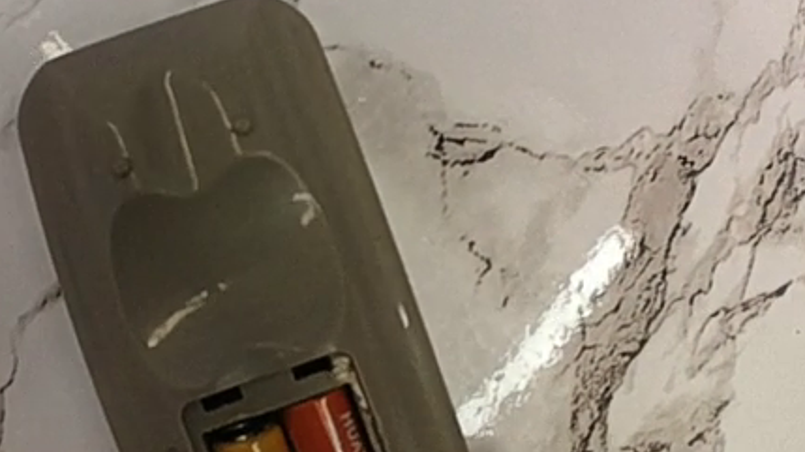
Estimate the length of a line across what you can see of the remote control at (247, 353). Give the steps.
Actual size: about 4.6 cm
Opposite edges: (102, 404), (412, 296)
Apparent size = sqrt((412 - 102)^2 + (404 - 296)^2) = 328 px
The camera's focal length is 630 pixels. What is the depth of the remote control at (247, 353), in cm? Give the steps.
Distance = focal length * actual size / apparent size = 630 * 4.6 / 328 = 8.8 cm
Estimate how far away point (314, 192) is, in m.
0.09
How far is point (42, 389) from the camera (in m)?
0.10
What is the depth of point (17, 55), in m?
0.11
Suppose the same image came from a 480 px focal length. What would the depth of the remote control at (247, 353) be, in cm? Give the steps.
Distance = focal length * actual size / apparent size = 480 * 4.6 / 328 = 6.7 cm
